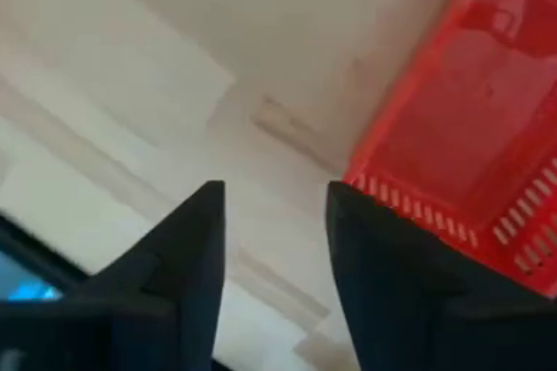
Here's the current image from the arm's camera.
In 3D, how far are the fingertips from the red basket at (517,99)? 0.199 m
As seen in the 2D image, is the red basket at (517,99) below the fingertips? no
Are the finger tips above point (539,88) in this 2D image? no
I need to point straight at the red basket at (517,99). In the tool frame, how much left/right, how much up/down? right 0.142 m, down 0.021 m
